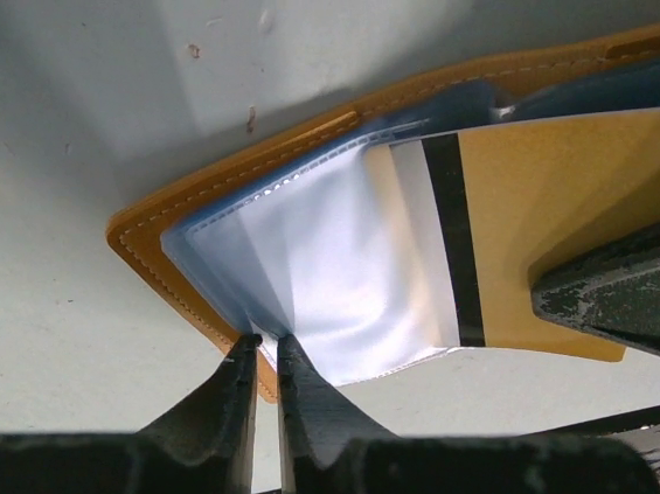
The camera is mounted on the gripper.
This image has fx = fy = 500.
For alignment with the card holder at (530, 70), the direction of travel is right.
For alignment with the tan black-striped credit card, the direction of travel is right.
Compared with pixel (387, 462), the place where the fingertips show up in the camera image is higher.
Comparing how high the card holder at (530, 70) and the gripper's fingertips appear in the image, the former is higher.
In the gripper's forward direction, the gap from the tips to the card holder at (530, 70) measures 0.8 cm.
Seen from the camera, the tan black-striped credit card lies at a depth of 9.8 cm.
